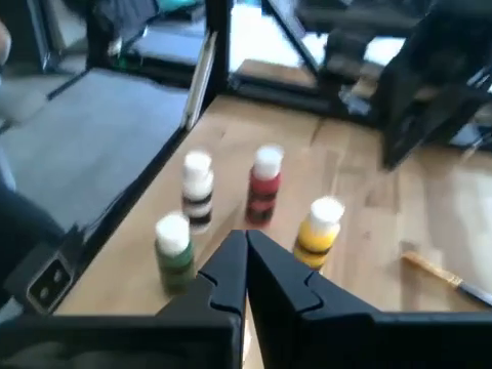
- Quick check: width of the white-capped bottle near (197,168)?
1: 3.1 centimetres
2: 4.7 centimetres
- 1
- Estimate depth: the yellow bottle near (320,226).
1: 120.1 centimetres
2: 58.6 centimetres
3: 28.5 centimetres
- 3
- How far is the white-capped bottle near (197,168) located from the yellow bottle near (320,226)?
1: 6.4 centimetres
2: 1.7 centimetres
3: 3.3 centimetres
4: 12.5 centimetres
- 4
